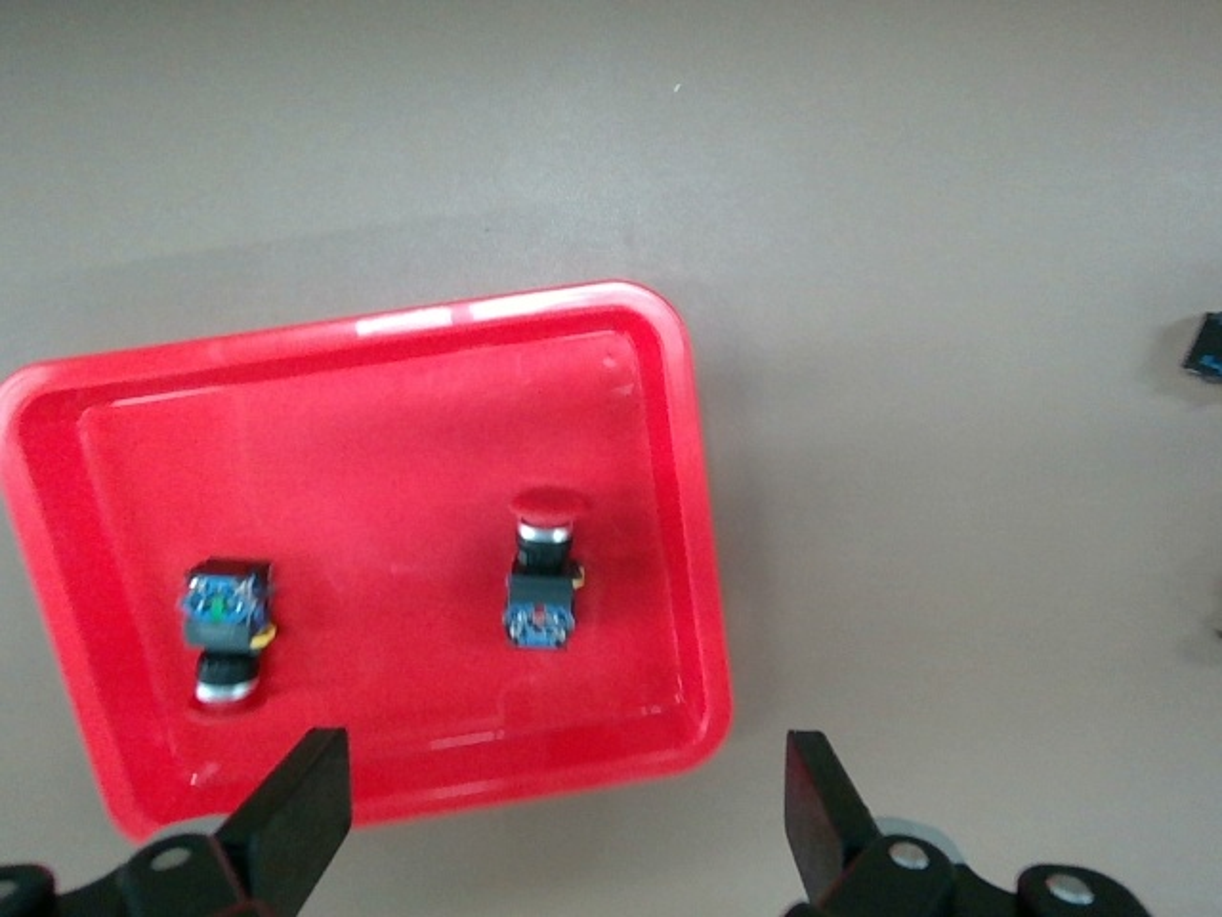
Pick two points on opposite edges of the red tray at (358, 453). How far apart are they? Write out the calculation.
Real span ≈ 32.9 cm
Edges: (44, 615), (709, 520)
Span in the image = √((709 − 44)² + (615 − 520)²) = 672 px
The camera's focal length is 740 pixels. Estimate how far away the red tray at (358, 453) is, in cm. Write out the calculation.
Depth = focal length × real span / span in the image = 740 × 32.9 / 672 = 36.2 cm
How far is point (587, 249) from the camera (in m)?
0.371
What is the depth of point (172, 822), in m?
0.392
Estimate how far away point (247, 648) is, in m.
0.367
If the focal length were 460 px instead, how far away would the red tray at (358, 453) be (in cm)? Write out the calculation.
Depth = focal length × real span / span in the image = 460 × 32.9 / 672 = 22.5 cm
